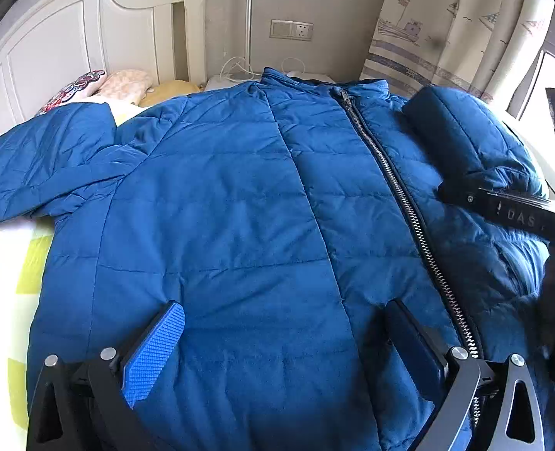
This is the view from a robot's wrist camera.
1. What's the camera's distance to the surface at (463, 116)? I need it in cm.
19.2 centimeters.
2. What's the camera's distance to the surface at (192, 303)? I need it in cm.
10.6 centimeters.
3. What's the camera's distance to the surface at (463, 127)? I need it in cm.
18.6 centimeters.
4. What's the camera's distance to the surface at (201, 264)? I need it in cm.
11.8 centimeters.
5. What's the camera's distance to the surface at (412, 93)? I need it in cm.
63.3 centimeters.
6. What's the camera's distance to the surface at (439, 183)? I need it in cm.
18.2 centimeters.
